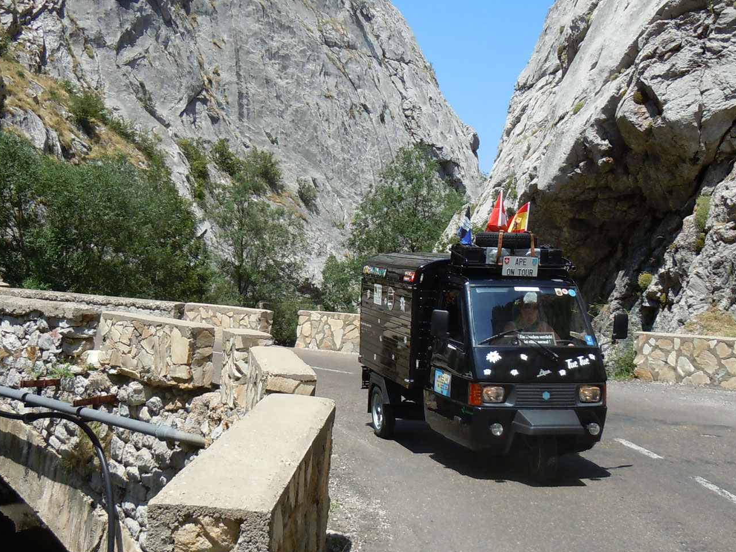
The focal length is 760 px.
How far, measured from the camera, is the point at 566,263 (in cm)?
928

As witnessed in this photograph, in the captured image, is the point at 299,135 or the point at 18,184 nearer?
the point at 18,184

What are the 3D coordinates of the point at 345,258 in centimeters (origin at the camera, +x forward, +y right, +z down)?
(4182, -126, -96)

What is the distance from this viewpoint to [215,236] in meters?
34.8

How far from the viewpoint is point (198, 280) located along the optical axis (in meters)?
27.4

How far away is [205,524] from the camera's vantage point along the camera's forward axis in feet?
10.2

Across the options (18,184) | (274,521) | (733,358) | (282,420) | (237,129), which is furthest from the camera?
(237,129)

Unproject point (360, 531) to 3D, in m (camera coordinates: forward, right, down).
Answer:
(6.35, -0.07, 2.14)

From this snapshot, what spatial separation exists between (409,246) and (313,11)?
3543 cm

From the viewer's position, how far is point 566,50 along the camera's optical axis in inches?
1278

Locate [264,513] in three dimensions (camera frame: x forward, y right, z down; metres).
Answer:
(3.14, -0.43, 0.99)

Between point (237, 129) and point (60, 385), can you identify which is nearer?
point (60, 385)

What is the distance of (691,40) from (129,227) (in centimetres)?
1795

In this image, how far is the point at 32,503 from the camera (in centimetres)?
869

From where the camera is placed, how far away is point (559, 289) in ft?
29.2

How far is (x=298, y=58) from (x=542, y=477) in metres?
56.1

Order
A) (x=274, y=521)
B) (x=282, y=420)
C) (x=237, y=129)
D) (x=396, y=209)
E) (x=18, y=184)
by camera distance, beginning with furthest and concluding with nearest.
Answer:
(x=237, y=129) → (x=396, y=209) → (x=18, y=184) → (x=282, y=420) → (x=274, y=521)

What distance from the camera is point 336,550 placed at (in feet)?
19.1

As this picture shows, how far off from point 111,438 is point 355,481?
8.95 ft

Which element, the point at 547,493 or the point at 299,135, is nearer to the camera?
the point at 547,493

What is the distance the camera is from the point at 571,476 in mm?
8462

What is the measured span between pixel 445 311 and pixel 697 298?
1543cm

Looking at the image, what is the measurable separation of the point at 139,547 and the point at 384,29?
74.3 metres
